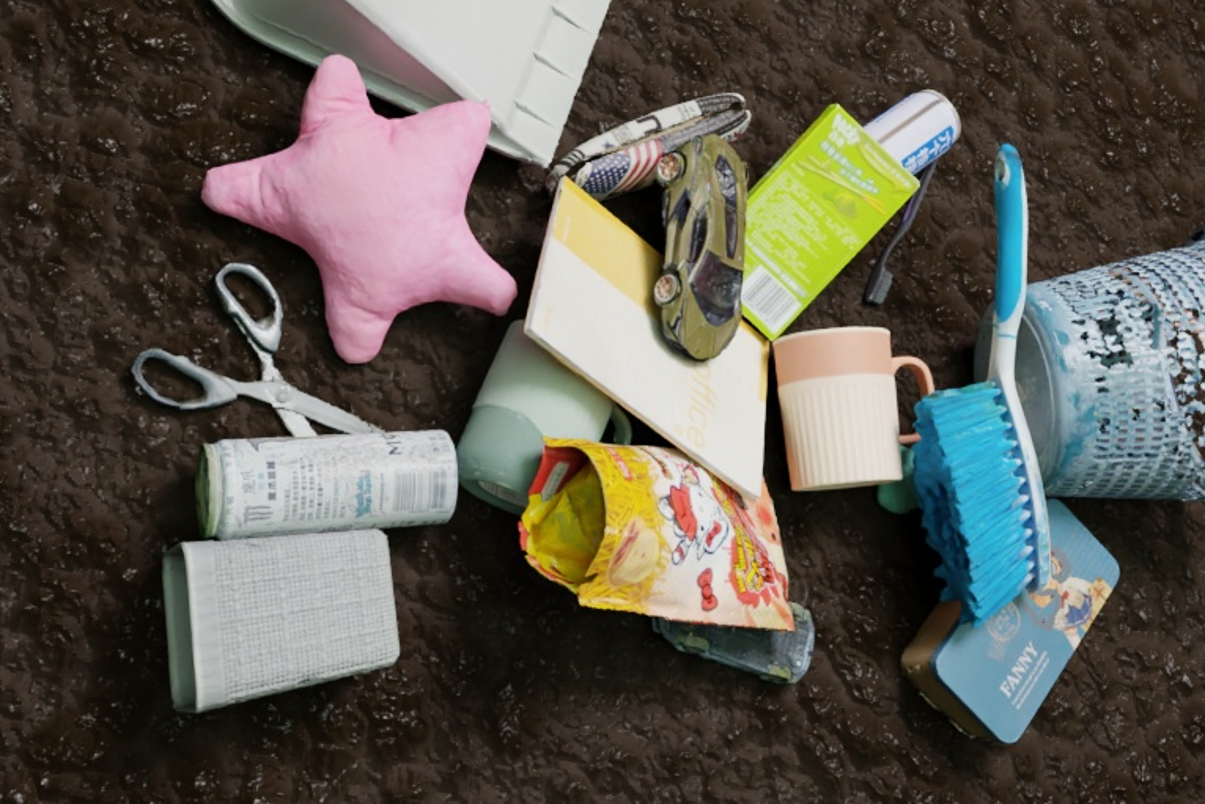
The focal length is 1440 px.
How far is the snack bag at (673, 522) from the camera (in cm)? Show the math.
Edges: (518, 524), (787, 566)
Physical size across the line of sight ~ 17.0 cm
Size in pixels = sqrt((787 - 518)**2 + (566 - 524)**2) = 272 px
Depth = focal length * physical size / size in pixels = 1440 * 17.0 / 272 = 90.0 cm
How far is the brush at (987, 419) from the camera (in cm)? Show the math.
Edges: (1002, 145), (1036, 590)
Physical size across the line of sight ~ 30.5 cm
Size in pixels = sqrt((1036 - 1002)**2 + (590 - 145)**2) = 446 px
Depth = focal length * physical size / size in pixels = 1440 * 30.5 / 446 = 98.5 cm
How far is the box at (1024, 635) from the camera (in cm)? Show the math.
Edges: (1084, 526), (947, 717)
Physical size across the line of sight ~ 17.0 cm
Size in pixels = sqrt((1084 - 947)**2 + (717 - 526)**2) = 235 px
Depth = focal length * physical size / size in pixels = 1440 * 17.0 / 235 = 104.2 cm
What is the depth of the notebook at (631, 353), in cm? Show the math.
Edges: (561, 179), (760, 496)
Physical size across the line of sight ~ 24.6 cm
Size in pixels = sqrt((760 - 561)**2 + (496 - 179)**2) = 374 px
Depth = focal length * physical size / size in pixels = 1440 * 24.6 / 374 = 94.7 cm
